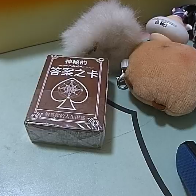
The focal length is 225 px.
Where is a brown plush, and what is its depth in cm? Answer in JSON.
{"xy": [167, 80], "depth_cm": 11.4}
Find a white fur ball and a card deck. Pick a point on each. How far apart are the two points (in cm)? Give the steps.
White fur ball: pixel (103, 27), depth ~ 13.3 cm
Card deck: pixel (69, 100), depth ~ 11.3 cm
Offset across the image ~ 4.7 cm
Depth offset = 13.3 - 11.3 = 2.0 cm
Total distance = sqrt(offset across the image**2 + depth offset**2) = sqrt(4.7**2 + 2.0**2) = 5.1 cm
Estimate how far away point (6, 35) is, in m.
0.166
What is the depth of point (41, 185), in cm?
9.9
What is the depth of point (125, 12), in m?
0.136
